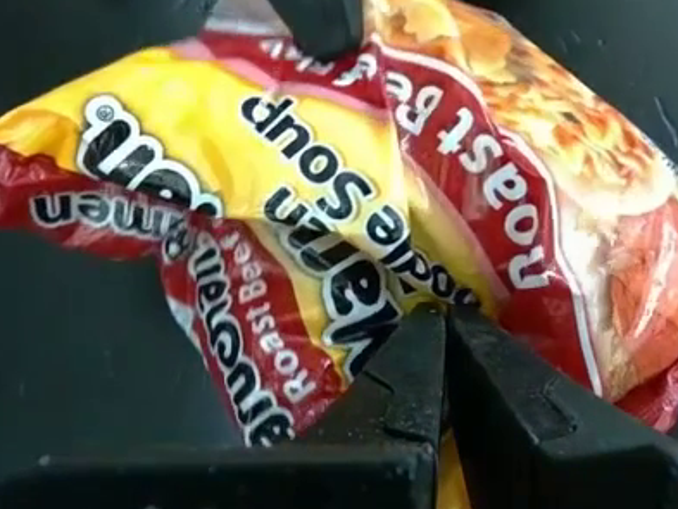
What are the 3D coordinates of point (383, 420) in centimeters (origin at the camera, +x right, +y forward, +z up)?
(0.5, 6.4, -1.9)

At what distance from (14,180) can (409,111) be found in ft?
0.23

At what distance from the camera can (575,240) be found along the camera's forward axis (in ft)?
0.31

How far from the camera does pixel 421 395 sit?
0.226 feet

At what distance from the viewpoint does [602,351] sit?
0.10 meters

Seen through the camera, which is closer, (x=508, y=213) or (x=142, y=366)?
(x=508, y=213)

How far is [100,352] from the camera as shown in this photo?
14.0 centimetres

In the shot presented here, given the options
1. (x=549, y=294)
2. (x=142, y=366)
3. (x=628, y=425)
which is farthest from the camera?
(x=142, y=366)

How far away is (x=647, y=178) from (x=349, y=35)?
6.3 centimetres

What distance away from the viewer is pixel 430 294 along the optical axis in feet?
0.34

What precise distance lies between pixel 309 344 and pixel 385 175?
33 millimetres

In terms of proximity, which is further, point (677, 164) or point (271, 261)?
point (677, 164)

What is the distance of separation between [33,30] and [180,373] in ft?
0.41

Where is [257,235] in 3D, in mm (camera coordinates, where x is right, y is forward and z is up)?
(-15, 106, 4)

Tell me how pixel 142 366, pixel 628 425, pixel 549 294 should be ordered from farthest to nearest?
1. pixel 142 366
2. pixel 549 294
3. pixel 628 425

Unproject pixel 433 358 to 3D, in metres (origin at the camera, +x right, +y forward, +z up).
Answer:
(0.014, 0.080, -0.015)

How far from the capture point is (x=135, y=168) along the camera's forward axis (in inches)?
3.99

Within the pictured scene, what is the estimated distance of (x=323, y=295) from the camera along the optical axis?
0.340 ft

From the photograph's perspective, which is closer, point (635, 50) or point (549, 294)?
point (549, 294)

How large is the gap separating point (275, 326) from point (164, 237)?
0.03 metres

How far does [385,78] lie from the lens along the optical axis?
102 millimetres

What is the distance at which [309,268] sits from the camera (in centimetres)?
10.4

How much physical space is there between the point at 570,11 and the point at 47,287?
0.542 feet
